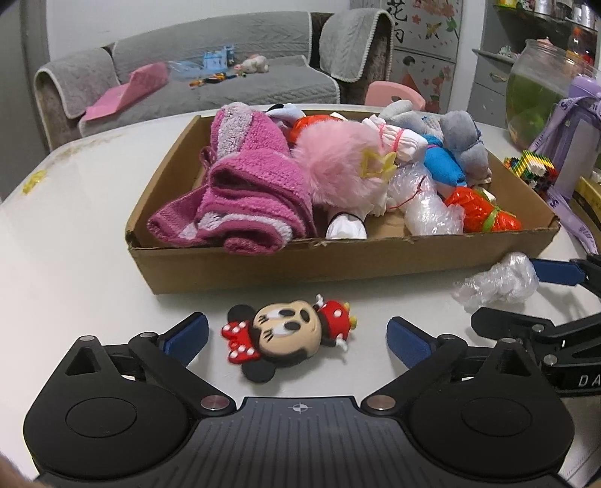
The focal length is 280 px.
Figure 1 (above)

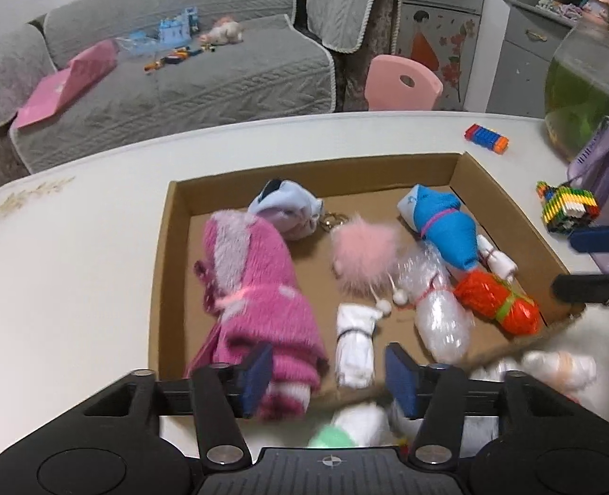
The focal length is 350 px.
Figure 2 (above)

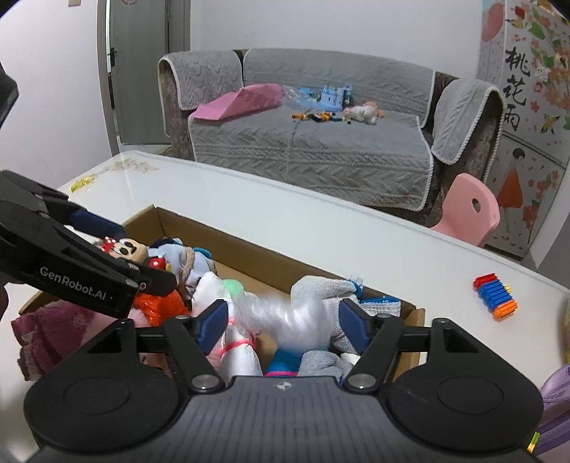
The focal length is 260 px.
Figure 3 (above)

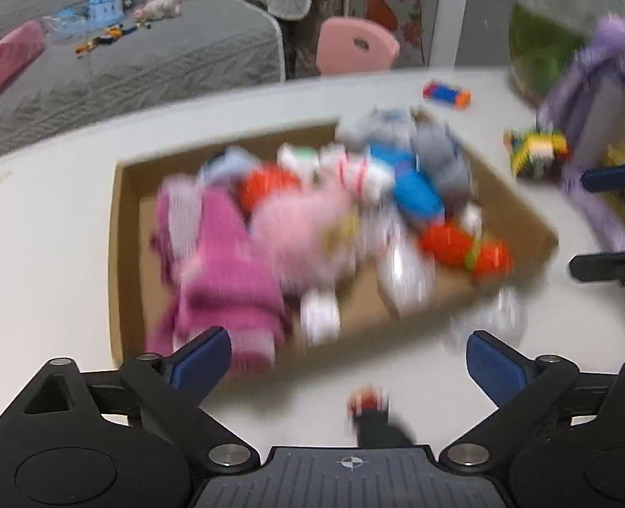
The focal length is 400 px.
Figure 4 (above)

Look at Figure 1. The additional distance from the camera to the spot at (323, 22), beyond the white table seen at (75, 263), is 983 millimetres.
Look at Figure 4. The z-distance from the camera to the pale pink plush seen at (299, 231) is 244 millimetres.
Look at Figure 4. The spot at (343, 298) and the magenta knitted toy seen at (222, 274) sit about 101 millimetres from each other.
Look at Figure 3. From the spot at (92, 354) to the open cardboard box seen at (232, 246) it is 214 millimetres.
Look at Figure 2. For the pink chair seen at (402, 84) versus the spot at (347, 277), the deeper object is the pink chair seen at (402, 84).
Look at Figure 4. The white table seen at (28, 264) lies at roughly 321 millimetres from the camera.
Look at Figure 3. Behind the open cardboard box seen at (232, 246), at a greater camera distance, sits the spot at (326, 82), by 1021 millimetres.
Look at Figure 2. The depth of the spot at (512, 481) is 42 millimetres.
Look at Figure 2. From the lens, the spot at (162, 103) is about 980 millimetres away.
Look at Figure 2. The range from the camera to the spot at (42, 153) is 940 millimetres.
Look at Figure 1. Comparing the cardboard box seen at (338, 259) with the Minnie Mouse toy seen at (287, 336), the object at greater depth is the cardboard box.
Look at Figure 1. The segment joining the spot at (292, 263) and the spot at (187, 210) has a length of 66 millimetres.
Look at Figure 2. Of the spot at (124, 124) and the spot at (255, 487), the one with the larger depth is the spot at (124, 124).
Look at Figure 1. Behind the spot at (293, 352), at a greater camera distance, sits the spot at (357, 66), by 783 millimetres.
